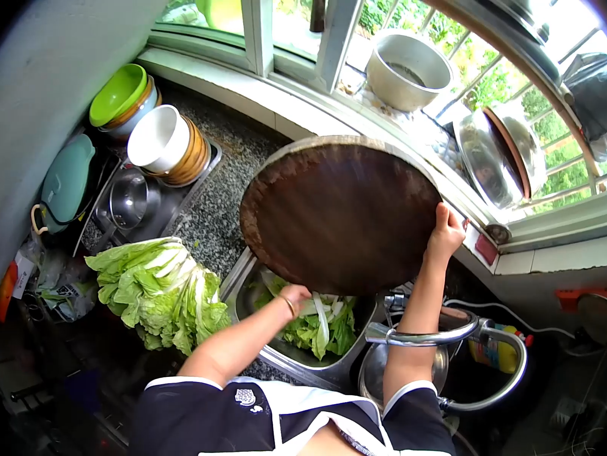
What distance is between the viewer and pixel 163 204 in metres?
0.57

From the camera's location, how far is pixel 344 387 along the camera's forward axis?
1.708 ft

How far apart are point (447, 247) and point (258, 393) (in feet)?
1.19

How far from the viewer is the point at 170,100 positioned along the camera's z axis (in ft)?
1.97

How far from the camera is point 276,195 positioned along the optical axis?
0.40m

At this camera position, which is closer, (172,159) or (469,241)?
(172,159)

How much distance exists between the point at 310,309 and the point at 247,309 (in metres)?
0.20

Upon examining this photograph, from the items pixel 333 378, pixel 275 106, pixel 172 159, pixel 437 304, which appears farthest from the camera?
pixel 333 378

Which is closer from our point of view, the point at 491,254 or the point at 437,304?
the point at 437,304

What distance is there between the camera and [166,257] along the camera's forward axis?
1.529ft

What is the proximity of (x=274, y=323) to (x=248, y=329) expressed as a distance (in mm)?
65

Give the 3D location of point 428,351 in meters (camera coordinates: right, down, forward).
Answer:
(0.220, 0.215, 0.326)

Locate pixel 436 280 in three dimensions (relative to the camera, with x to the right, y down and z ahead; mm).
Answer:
(233, 91, 354)

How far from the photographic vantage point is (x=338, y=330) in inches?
22.68

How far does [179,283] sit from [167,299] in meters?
0.05

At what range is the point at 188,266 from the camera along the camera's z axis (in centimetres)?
45.4

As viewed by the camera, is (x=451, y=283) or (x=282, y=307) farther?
(x=451, y=283)

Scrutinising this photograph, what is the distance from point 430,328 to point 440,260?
122 millimetres

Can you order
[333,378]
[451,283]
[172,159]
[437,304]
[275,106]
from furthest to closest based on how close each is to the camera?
[451,283] > [333,378] > [275,106] > [172,159] > [437,304]

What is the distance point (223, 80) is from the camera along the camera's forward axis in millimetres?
461

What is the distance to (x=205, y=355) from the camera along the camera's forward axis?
314mm

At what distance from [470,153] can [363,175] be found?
1.215 ft

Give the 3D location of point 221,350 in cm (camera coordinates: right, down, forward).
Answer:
(-13.9, 20.3, 33.7)
